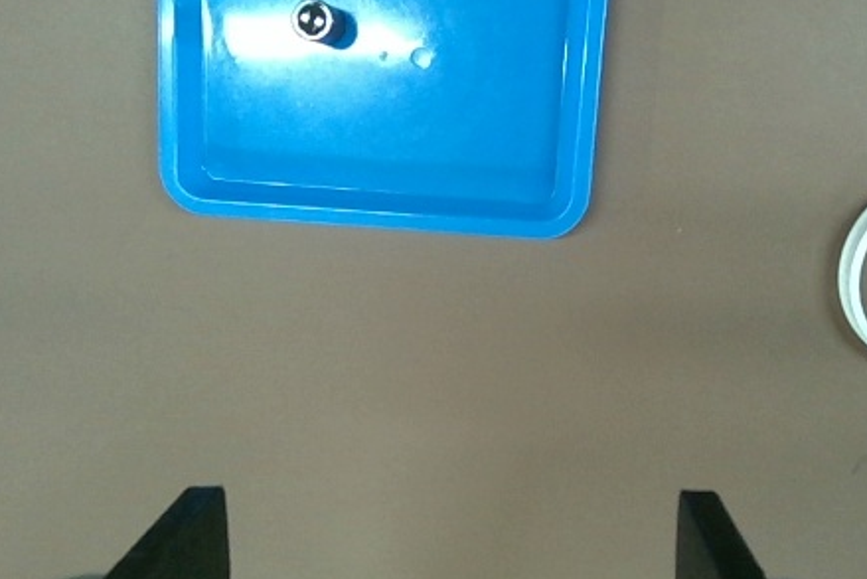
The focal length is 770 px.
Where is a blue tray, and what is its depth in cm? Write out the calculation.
Location: (443, 115)
Opposite edges: (159, 29), (598, 60)
Size in pixels = sqrt((598 - 159)^2 + (60 - 29)^2) = 440 px
Actual size: about 33.1 cm
Depth = focal length * actual size / size in pixels = 770 * 33.1 / 440 = 57.9 cm
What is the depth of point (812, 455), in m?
0.648
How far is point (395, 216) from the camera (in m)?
0.596
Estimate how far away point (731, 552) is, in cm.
12.4
